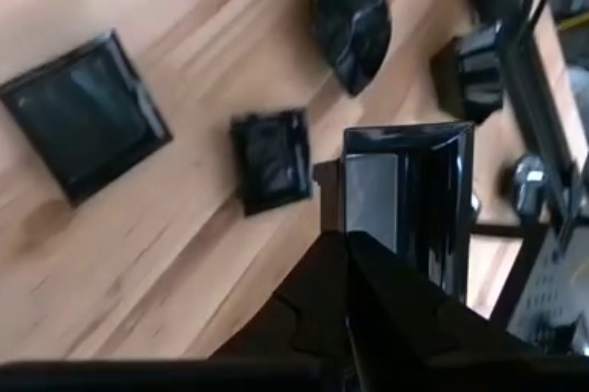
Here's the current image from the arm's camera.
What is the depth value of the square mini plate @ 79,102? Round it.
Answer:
roughly 23 centimetres
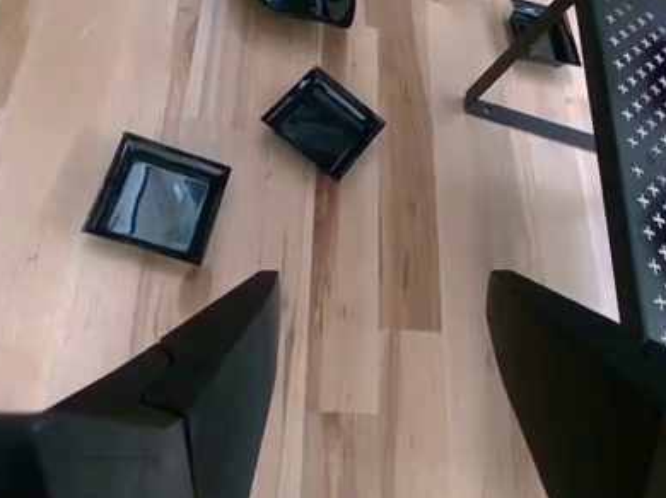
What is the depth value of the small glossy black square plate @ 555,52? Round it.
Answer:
roughly 48 centimetres
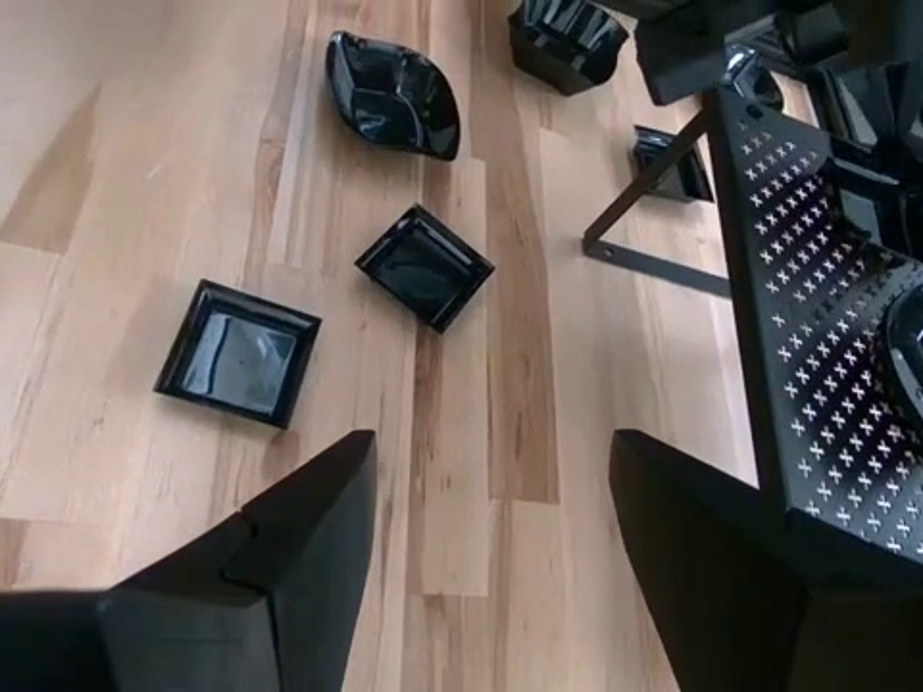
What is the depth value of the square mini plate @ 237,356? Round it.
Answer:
roughly 30 centimetres
